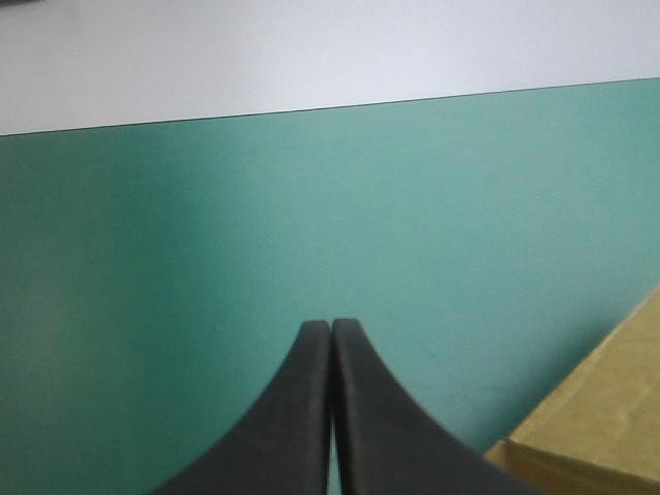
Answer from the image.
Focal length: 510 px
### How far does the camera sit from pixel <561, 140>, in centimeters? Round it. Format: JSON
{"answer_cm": 55}

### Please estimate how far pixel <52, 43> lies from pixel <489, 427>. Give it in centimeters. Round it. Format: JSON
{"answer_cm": 59}

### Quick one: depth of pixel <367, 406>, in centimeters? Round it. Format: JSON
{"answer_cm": 8}

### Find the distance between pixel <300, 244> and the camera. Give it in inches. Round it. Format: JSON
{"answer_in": 18}

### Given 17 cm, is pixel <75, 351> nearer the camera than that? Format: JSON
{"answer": false}

